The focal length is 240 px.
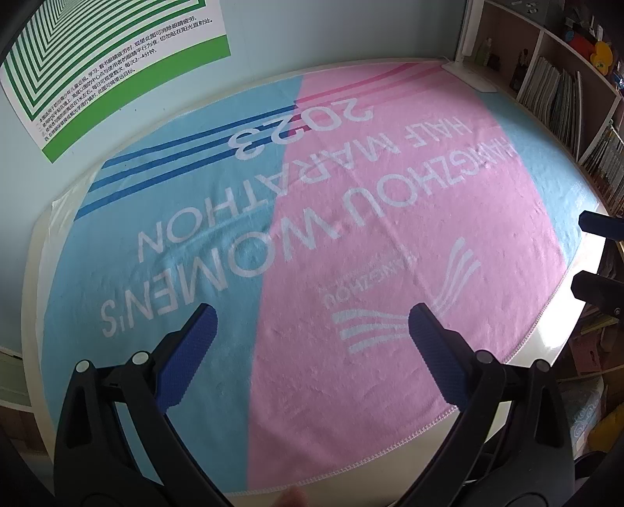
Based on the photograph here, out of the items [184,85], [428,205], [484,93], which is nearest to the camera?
[428,205]

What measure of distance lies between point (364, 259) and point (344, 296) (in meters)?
0.04

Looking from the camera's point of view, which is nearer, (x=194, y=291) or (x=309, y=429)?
(x=309, y=429)

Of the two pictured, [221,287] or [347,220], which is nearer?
[221,287]

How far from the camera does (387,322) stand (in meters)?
0.19

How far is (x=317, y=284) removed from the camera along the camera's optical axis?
0.21 metres

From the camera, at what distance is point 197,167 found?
0.961 ft

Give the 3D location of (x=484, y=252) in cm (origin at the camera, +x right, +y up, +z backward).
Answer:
(18.9, -0.9, -21.6)

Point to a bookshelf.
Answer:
(565, 89)

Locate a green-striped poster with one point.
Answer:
(98, 66)

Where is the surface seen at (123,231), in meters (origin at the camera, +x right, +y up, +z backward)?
(-0.258, 0.017, -0.253)

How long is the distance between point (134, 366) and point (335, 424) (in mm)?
165

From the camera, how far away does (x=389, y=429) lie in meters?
0.15

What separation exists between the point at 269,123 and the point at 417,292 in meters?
0.30

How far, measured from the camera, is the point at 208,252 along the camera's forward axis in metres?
0.23

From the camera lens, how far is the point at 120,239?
24.9cm

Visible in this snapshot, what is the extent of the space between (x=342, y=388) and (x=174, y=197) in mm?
288

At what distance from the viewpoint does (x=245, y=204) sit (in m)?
0.26

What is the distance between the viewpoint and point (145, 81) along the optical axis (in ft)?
0.98
